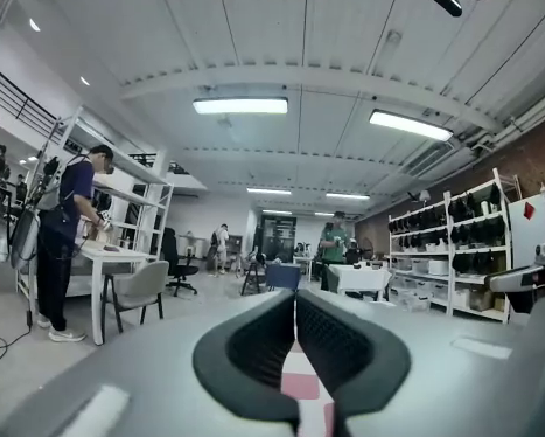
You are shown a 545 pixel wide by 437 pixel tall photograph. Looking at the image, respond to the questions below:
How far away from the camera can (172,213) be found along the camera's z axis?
554.9cm

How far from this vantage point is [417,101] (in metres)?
1.357

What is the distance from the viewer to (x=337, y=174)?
405.2 cm

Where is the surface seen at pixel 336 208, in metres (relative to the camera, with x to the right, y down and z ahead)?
(1.920, -0.286, 5.026)

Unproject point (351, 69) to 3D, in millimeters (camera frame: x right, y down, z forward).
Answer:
(826, -1643, 1410)

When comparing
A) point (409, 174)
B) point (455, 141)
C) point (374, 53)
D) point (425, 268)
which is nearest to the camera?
point (374, 53)

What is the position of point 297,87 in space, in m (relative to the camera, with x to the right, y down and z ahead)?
(0.262, -1.637, 1.831)

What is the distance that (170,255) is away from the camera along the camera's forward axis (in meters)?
3.024

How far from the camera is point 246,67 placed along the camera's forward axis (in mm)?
1595

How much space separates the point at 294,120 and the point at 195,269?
3.129 m

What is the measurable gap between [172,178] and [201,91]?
12.980 ft

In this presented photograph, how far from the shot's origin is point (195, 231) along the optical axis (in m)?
5.335

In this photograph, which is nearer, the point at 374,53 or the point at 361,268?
the point at 374,53

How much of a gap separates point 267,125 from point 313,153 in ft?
3.825

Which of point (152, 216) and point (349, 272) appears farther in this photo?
point (152, 216)

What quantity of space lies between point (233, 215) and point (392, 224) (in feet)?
14.479

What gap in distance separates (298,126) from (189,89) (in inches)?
68.20

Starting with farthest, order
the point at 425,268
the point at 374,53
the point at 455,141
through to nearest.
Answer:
the point at 425,268 > the point at 455,141 > the point at 374,53

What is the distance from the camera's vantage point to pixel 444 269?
205.4 cm

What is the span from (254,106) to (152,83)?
1.528 metres

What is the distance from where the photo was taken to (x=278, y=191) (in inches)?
184.08

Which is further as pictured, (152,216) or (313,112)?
(152,216)

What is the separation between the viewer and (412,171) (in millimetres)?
2847
